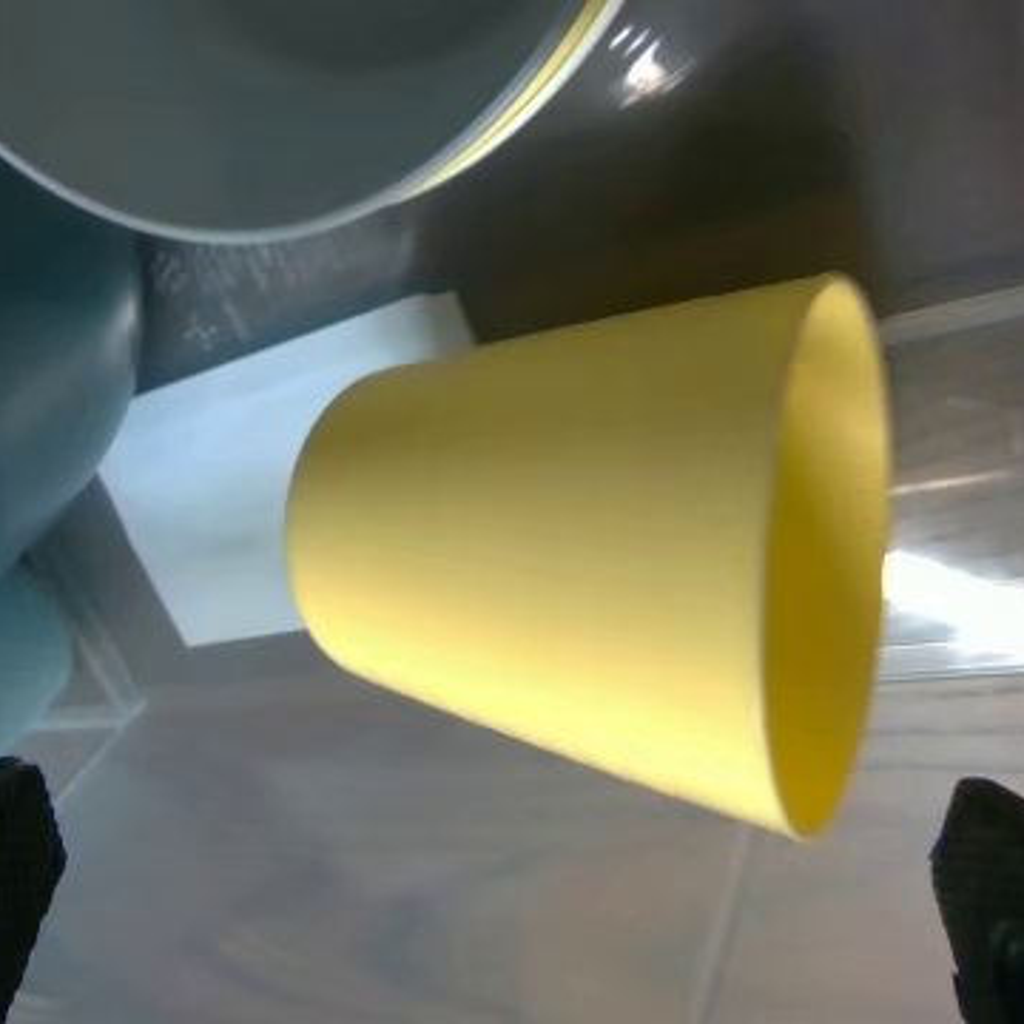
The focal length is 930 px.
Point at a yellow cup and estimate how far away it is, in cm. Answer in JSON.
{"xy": [590, 496], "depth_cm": 11.6}
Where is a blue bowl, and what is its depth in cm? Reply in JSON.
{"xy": [27, 260], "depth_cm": 14.8}
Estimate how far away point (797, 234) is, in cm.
15.6
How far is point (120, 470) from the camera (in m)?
0.246
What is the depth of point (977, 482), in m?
0.163
